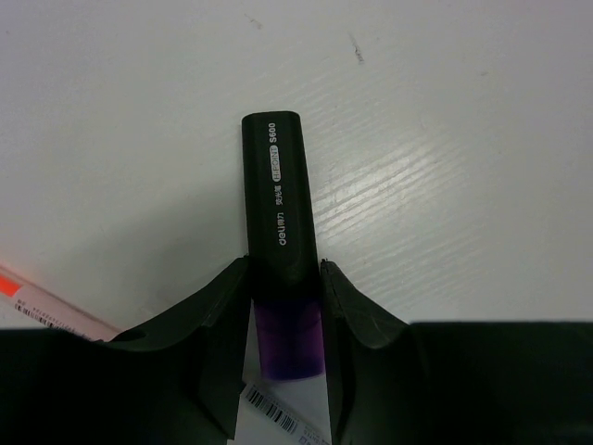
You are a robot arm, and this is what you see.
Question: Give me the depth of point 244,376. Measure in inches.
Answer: 5.8 inches

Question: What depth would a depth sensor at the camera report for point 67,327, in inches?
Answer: 5.6 inches

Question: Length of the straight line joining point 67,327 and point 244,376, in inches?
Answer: 2.9 inches

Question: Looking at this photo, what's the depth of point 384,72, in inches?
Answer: 6.1 inches

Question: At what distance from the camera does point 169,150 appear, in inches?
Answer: 5.8 inches

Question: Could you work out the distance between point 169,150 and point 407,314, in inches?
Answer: 4.7 inches

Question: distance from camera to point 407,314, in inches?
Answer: 6.0 inches

